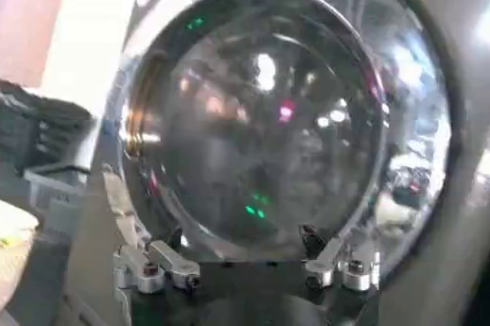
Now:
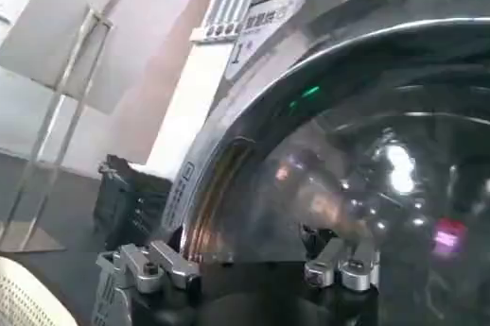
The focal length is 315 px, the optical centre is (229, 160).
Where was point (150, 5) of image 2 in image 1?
out of view
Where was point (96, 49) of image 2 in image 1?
out of view
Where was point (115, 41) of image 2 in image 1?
out of view
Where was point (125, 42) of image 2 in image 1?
out of view
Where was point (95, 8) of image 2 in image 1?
out of view
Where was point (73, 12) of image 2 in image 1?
out of view
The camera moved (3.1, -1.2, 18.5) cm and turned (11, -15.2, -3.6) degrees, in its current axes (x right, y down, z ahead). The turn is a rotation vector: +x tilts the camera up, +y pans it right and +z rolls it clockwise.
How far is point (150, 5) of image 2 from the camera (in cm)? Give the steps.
In image 1: out of view, so can't triangulate
Depth by eye ≈ 162.4 cm
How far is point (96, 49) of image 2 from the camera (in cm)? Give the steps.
In image 1: out of view, so can't triangulate
Depth by eye ≈ 147.7 cm
